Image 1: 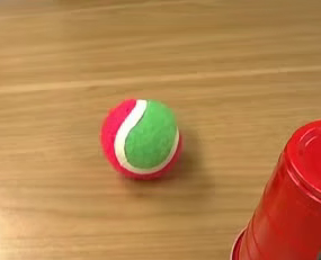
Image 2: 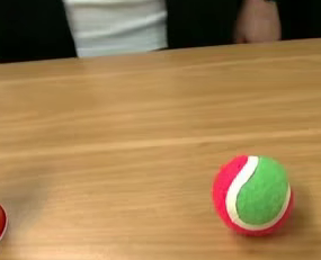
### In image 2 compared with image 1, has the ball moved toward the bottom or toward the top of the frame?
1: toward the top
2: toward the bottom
2

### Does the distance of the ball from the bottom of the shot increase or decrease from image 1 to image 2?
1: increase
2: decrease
2

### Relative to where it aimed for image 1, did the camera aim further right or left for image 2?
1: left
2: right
1

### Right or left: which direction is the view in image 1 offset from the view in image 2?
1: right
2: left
1

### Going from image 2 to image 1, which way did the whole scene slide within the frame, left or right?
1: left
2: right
1

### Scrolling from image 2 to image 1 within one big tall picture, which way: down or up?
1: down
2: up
1

